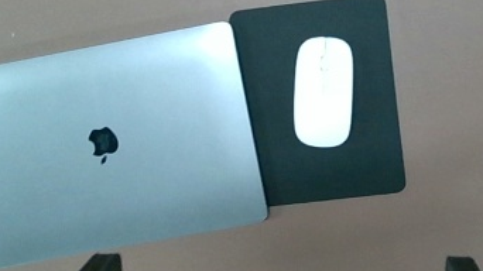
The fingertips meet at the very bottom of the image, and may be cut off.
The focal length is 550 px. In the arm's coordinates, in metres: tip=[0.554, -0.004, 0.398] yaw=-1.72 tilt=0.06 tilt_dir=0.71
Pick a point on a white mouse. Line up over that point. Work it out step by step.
White mouse: pixel (322, 92)
Spot straight below the gripper: (326, 103)
Error right in the picture ≈ -0.004 m
Error up in the picture ≈ 0.011 m
Picture right, in the arm's axes = (cos(yaw), sin(yaw)) = (cos(-1.72), sin(-1.72)) = (-0.149, -0.989)
Picture up, in the arm's axes = (-sin(yaw), cos(yaw)) = (0.989, -0.149)
Move = error right · picture right + error up · picture up = -0.004 · (-0.149, -0.989) + 0.011 · (0.989, -0.149) = (0.011, 0.002) m
Target = tip + move = (0.554, -0.004) + (0.011, 0.002) = (0.565, -0.002) m
Length of the move = √(0.011² + 0.002²) = 0.011 m
Lined up to begin with (within 0.02 m)? 0.011 < 0.02, so yes
